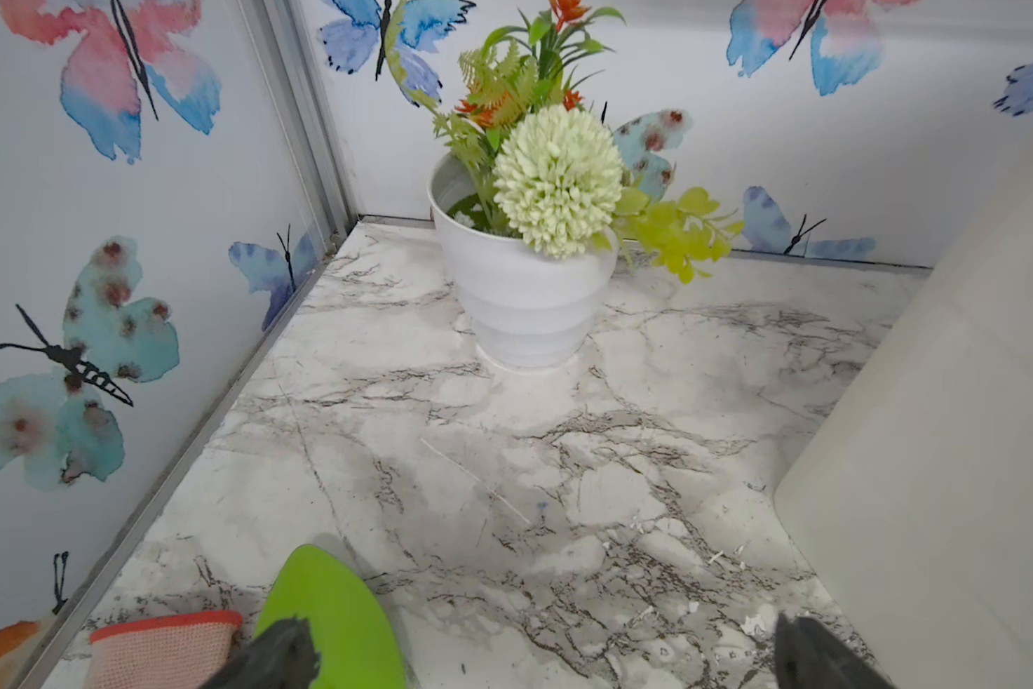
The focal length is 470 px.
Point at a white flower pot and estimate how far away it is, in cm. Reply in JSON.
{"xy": [527, 297], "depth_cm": 28.7}
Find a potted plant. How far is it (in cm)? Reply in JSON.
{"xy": [541, 201], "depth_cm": 22.0}
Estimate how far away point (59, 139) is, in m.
0.27
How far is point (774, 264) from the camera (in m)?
0.43
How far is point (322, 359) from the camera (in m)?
0.36
